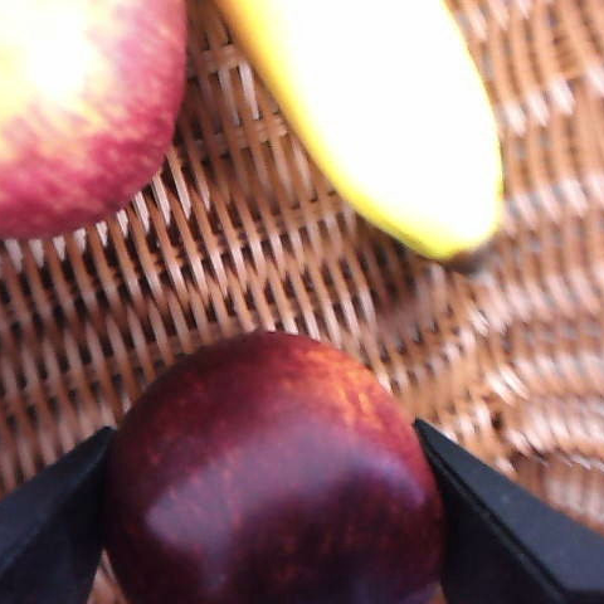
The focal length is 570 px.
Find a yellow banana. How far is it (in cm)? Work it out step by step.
Pixel: (371, 113)
Opposite edges: (307, 149), (468, 51)
Size in pixels = √((468 - 307)² + (149 - 51)²) = 188 px
Physical size ≈ 3.5 cm
Depth = focal length · physical size / size in pixels = 570 · 3.5 / 188 = 10.6 cm
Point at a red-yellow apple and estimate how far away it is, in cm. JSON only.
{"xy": [8, 113], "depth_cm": 7.7}
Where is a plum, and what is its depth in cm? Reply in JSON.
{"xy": [271, 472], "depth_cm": 8.5}
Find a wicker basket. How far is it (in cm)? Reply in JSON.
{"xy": [234, 252], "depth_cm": 14.5}
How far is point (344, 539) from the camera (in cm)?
8.4
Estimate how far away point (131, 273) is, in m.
0.142
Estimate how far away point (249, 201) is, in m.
0.145
